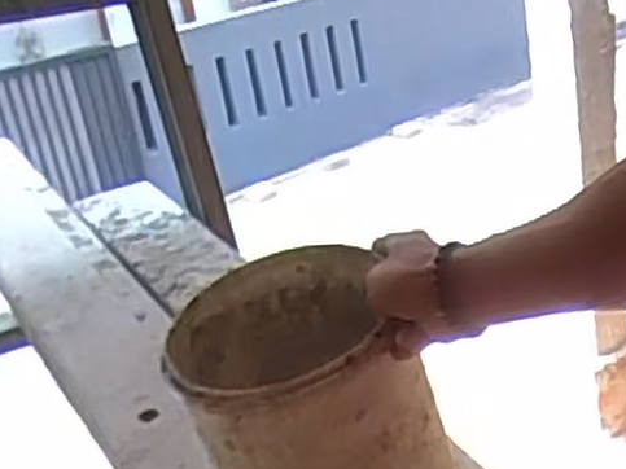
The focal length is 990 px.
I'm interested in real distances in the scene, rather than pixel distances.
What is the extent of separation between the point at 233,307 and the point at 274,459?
0.521 ft

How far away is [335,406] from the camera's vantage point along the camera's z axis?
0.678m

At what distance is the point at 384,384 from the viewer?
698 mm

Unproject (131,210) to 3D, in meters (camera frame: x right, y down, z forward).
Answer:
(-0.260, -0.036, 1.527)

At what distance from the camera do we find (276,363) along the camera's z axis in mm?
851

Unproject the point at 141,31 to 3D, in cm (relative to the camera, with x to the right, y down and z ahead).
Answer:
(-25.9, -31.6, 159.7)

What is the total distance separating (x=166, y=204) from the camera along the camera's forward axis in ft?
4.993

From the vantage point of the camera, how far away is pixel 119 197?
1563 millimetres

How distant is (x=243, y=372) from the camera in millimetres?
842

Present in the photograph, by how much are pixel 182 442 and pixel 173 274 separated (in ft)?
1.247

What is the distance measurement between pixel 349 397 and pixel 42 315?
68.6 cm

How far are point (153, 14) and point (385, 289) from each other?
3.238 ft

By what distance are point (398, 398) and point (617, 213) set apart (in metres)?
0.242

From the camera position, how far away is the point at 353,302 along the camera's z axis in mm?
849

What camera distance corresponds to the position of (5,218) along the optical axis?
1.569 meters

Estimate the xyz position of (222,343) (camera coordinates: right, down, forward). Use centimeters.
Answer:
(-7.0, 8.8, 82.7)

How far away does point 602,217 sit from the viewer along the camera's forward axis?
541 millimetres
